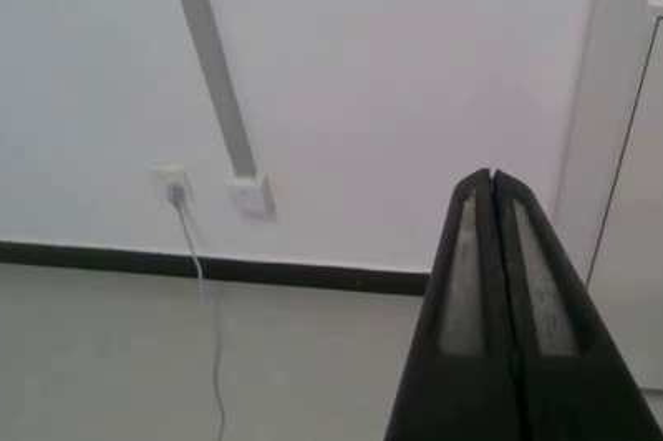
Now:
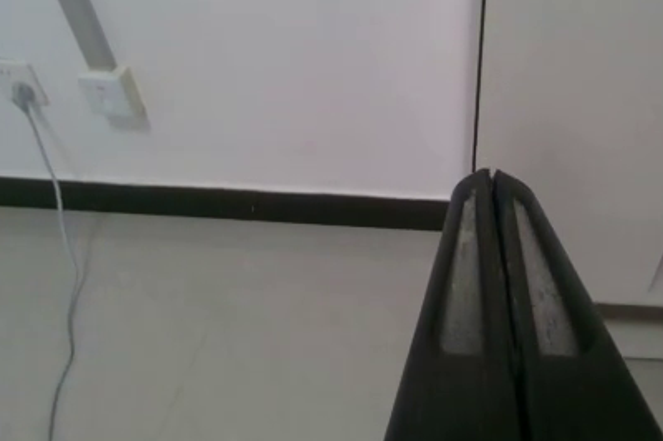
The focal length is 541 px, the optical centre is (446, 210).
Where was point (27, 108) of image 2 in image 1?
[178, 204]
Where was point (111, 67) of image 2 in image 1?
[253, 174]
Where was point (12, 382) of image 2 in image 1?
out of view
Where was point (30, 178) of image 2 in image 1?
[173, 254]
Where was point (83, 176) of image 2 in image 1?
[215, 254]
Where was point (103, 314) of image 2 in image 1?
[243, 380]
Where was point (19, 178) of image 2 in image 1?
[157, 253]
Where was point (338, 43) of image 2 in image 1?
[453, 163]
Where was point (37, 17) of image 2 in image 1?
[197, 138]
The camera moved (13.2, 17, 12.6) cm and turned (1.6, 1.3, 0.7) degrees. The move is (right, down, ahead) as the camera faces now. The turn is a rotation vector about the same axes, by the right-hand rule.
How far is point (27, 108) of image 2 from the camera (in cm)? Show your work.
In image 1: (178, 204)
Lens distortion: small
With the camera's turn undone = (178, 204) rotated by (-1.6, -1.3, -0.7) degrees = (163, 223)
Shift in x = 163 − 27 = 136 px
Pixels from centre = 163 − 446 = -283 px
Depth = (focal length × move right − pixels from centre × move ahead) ÷ shift = (541 × 13.2 − (-283) × 12.6) ÷ 136 = (7141.2 − (-3565.8)) ÷ 136 = 10707 ÷ 136 = 78.7 cm
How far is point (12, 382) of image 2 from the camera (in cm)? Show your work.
In image 1: out of view, so can't triangulate
Depth ≈ 70.0 cm
